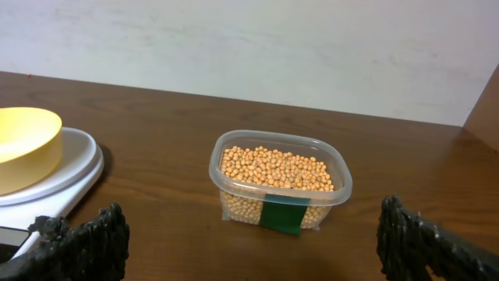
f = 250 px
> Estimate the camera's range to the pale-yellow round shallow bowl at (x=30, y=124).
about 300 mm
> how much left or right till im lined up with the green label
right: 37 mm
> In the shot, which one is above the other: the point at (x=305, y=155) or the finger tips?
the point at (x=305, y=155)
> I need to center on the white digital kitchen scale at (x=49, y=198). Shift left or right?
left
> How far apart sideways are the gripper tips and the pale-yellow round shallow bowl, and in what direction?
left: 262 mm
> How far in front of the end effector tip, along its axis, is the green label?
about 147 mm
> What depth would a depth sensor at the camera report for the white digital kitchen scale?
about 264 mm
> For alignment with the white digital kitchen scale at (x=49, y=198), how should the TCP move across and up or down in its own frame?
left: 209 mm, down: 96 mm
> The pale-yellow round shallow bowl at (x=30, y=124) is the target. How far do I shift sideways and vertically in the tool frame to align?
left: 262 mm, down: 37 mm
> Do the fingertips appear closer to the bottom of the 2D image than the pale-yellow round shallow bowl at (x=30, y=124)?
yes
